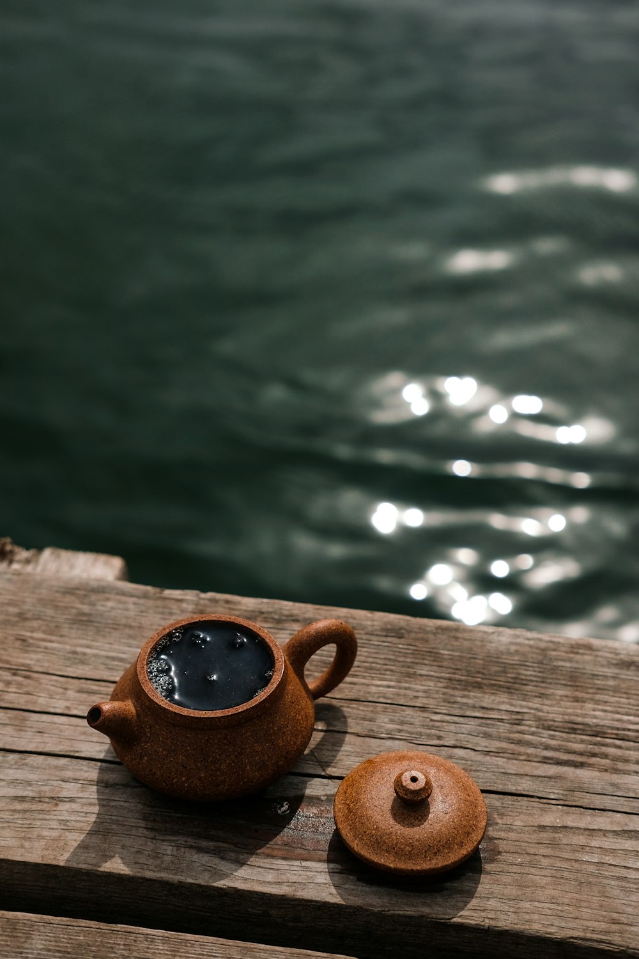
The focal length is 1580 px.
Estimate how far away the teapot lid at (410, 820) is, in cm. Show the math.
Edge pixels: (333, 814), (487, 814)
True size ≈ 6.3 cm
Size in pixels = 487 − 333 = 154 px
Distance = focal length × true size / size in pixels = 1580 × 6.3 / 154 = 64.6 cm
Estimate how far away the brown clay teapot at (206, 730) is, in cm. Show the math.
Edge pixels: (86, 720), (355, 639)
True size ≈ 11.7 cm
Size in pixels = √((355 − 86)² + (720 − 639)²) = 281 px
Distance = focal length × true size / size in pixels = 1580 × 11.7 / 281 = 65.8 cm
